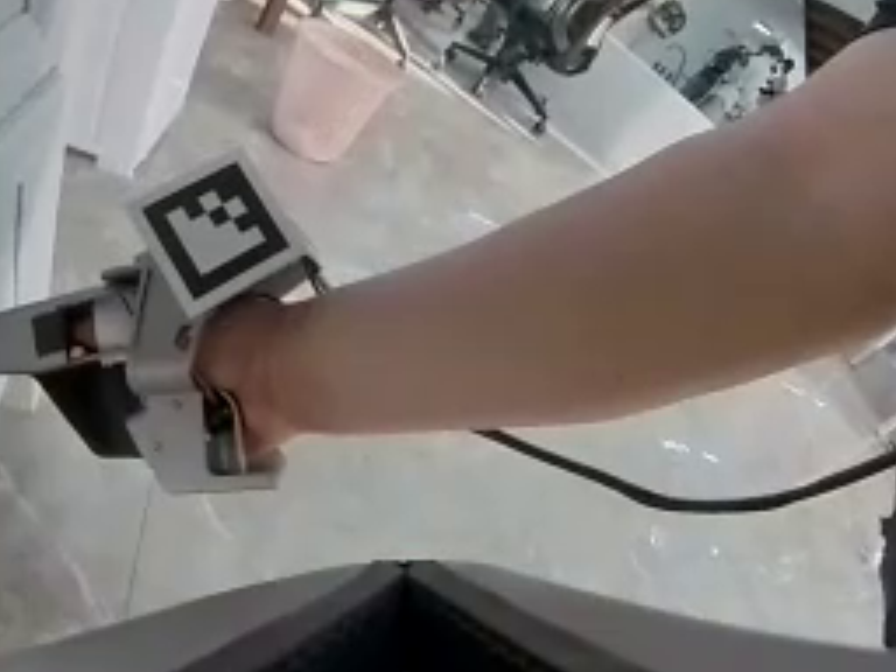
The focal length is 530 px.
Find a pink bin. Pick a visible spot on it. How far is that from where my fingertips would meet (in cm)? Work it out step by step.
Where the fingertips would meet: pixel (439, 551), depth: about 11.0 cm
Pink bin: pixel (341, 71), depth: about 109.4 cm
Forward = object depth - fingertip depth = 109.4 - 11.0 = 98.4 cm
Right of the fingertips: about -14.2 cm
Down from the fingertips: about -57.2 cm
Total distance = sqrt(forward^2 + right^2 + down^2) = sqrt(98.4^2 + (-14.2)^2 + (-57.2)^2) = 114.7 cm
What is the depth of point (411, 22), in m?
2.867
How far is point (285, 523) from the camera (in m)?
0.631
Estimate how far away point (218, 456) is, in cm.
24.4
